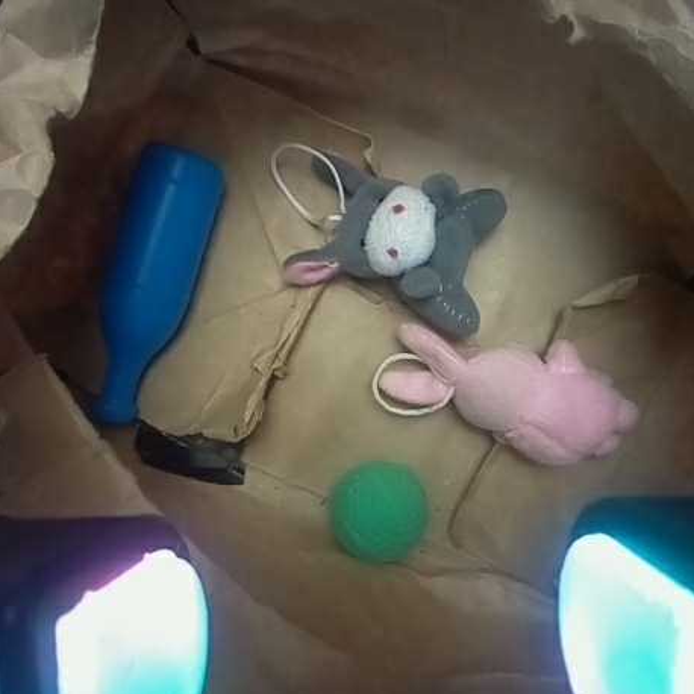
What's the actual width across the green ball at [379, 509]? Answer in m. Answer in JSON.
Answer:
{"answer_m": 0.040}
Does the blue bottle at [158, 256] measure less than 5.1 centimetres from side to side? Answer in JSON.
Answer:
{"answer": true}
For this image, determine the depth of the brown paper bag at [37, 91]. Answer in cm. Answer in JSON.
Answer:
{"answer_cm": 10.1}
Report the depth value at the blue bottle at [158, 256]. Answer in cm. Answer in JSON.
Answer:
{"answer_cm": 19.5}
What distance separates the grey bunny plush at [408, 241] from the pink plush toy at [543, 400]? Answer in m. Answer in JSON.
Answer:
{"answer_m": 0.078}
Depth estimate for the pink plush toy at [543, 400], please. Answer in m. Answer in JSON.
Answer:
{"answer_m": 0.187}
